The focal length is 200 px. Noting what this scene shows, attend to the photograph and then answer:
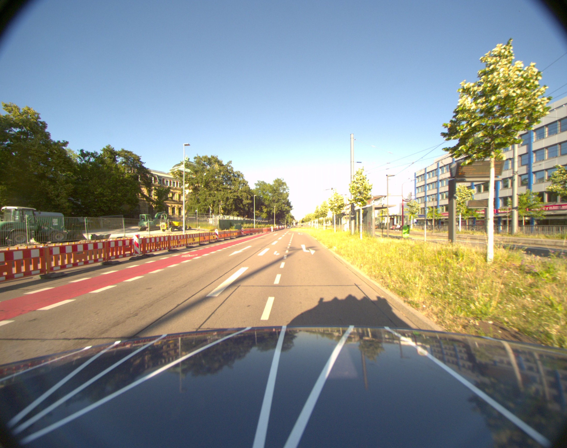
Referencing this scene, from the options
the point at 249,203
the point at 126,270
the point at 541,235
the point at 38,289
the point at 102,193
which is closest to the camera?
the point at 38,289

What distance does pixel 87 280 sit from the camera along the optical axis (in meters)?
6.83

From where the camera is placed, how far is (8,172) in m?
25.0

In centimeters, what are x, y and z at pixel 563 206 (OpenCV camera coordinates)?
(3874, -274, 2767)

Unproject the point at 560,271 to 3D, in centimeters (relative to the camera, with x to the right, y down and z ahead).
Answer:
(613, 100, 442)

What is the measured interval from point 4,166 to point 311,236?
3997 cm

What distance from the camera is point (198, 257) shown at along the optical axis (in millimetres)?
10997

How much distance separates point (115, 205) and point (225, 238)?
23.8m

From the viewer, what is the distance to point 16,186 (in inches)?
1060

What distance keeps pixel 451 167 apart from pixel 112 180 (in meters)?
43.8

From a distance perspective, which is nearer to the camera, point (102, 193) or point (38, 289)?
point (38, 289)

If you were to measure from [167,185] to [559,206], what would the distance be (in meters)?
97.7

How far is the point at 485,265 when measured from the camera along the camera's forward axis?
199 inches

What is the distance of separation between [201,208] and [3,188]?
3712 centimetres

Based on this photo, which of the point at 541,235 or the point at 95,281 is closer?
the point at 95,281

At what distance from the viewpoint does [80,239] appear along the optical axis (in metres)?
16.9

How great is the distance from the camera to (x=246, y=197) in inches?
2385

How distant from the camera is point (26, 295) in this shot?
5367mm

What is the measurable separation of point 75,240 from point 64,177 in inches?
808

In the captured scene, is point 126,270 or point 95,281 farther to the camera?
point 126,270

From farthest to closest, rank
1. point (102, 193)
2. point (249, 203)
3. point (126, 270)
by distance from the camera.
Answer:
point (249, 203)
point (102, 193)
point (126, 270)

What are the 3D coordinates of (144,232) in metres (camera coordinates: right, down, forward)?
(-20.79, 0.88, 29.56)

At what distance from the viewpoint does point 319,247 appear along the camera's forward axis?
45.5 feet
